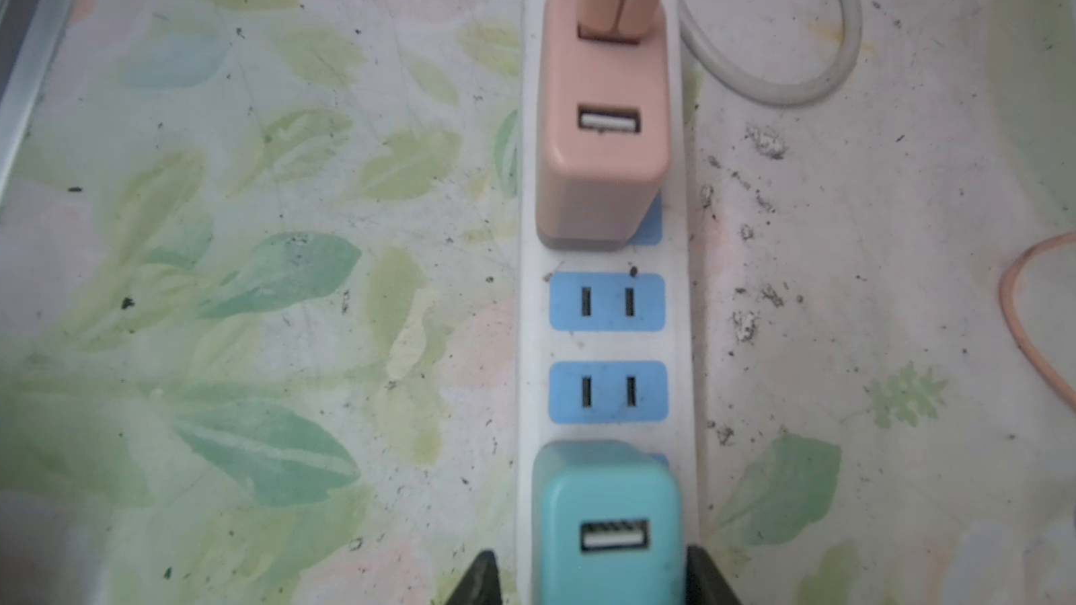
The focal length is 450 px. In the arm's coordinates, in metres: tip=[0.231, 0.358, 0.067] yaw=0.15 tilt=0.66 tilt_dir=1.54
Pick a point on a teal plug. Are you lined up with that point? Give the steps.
Teal plug: pixel (608, 560)
Where the gripper would land if lowered vertically: (585, 574)
Gap right in the picture ≈ 0.002 m
Gap up in the picture ≈ 0.007 m
Picture right, in the arm's axes = (cos(yaw), sin(yaw)) = (cos(0.15), sin(0.15)) = (0.989, 0.149)
Picture up, in the arm's axes = (-sin(yaw), cos(yaw)) = (-0.149, 0.989)
Move = gap right × picture right + gap up × picture up = 0.002 × (0.989, 0.149) + 0.007 × (-0.149, 0.989) = (0.001, 0.007) m
Target = tip + move = (0.231, 0.358) + (0.001, 0.007) = (0.232, 0.365) m
Distance to move = √(0.001² + 0.007²) = 0.007 m
Lined up (within 0.02 m)? 0.007 < 0.02, so yes
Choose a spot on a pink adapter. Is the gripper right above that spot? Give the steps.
Pink adapter: pixel (604, 120)
Where the gripper would land if lowered vertically: (585, 574)
Gap right in the picture ≈ 0.002 m
Gap up in the picture ≈ 0.085 m
Picture right, in the arm's axes = (cos(yaw), sin(yaw)) = (cos(0.15), sin(0.15)) = (0.989, 0.149)
Picture up, in the arm's axes = (-sin(yaw), cos(yaw)) = (-0.149, 0.989)
Move = gap right × picture right + gap up × picture up = 0.002 × (0.989, 0.149) + 0.085 × (-0.149, 0.989) = (-0.011, 0.084) m
Target = tip + move = (0.231, 0.358) + (-0.011, 0.084) = (0.220, 0.442) m
Distance to move = √((-0.011)² + 0.084²) = 0.085 m
Lined up (within 0.02 m)? 0.085 ≥ 0.02, so no
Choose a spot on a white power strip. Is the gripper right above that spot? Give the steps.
White power strip: pixel (608, 344)
Where the gripper would land if lowered vertically: (585, 574)
Gap right in the picture ≈ 0.010 m
Gap up in the picture ≈ 0.048 m
Picture right, in the arm's axes = (cos(yaw), sin(yaw)) = (cos(0.15), sin(0.15)) = (0.989, 0.149)
Picture up, in the arm's axes = (-sin(yaw), cos(yaw)) = (-0.149, 0.989)
Move = gap right × picture right + gap up × picture up = 0.010 × (0.989, 0.149) + 0.048 × (-0.149, 0.989) = (0.003, 0.049) m
Target = tip + move = (0.231, 0.358) + (0.003, 0.049) = (0.234, 0.407) m
Distance to move = √(0.003² + 0.049²) = 0.049 m
Lined up (within 0.02 m)? 0.049 ≥ 0.02, so no
